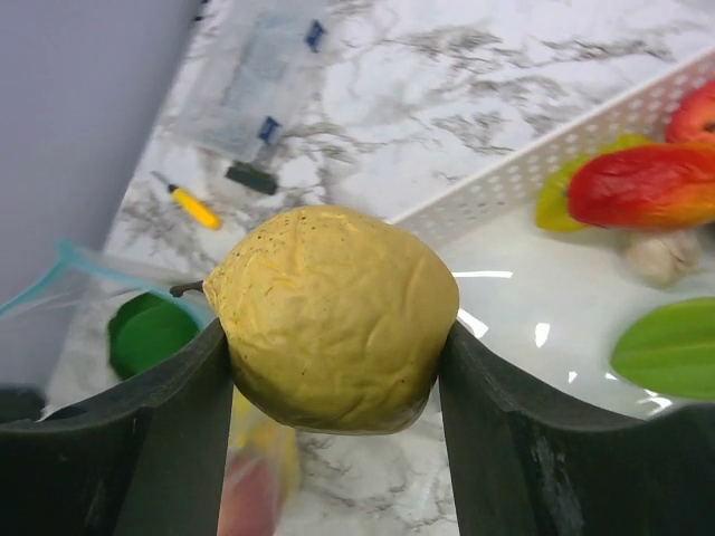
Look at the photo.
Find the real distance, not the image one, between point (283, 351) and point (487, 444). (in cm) roughly 5.2 cm
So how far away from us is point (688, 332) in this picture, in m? roughly 0.278 m
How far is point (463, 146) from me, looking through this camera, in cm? roughly 41.9 cm
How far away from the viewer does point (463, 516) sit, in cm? roughly 10.9 cm
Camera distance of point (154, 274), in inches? roughly 21.8 in
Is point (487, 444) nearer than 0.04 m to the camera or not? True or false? false
